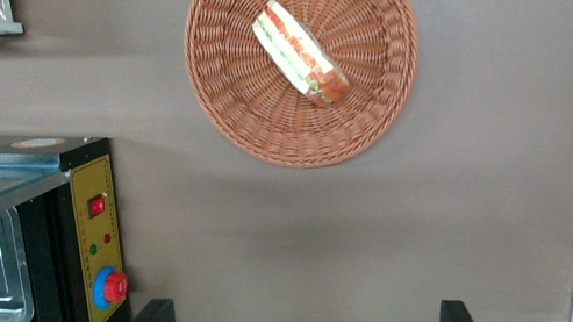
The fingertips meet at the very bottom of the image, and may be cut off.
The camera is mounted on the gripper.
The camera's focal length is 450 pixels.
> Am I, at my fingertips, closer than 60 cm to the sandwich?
Yep
